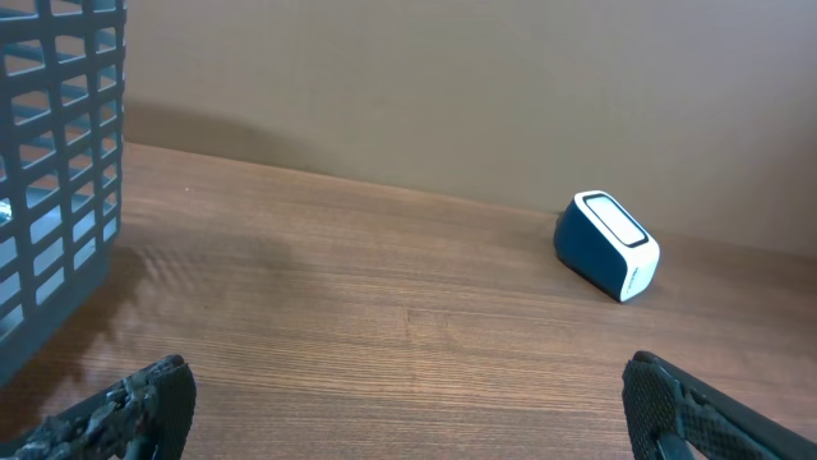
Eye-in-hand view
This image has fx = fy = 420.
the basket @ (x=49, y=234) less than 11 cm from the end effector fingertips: no
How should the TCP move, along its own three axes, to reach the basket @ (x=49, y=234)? 20.7 cm left, 3.4 cm down, 14.0 cm forward
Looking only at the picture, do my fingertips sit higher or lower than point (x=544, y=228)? lower
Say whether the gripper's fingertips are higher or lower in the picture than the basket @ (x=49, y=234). lower
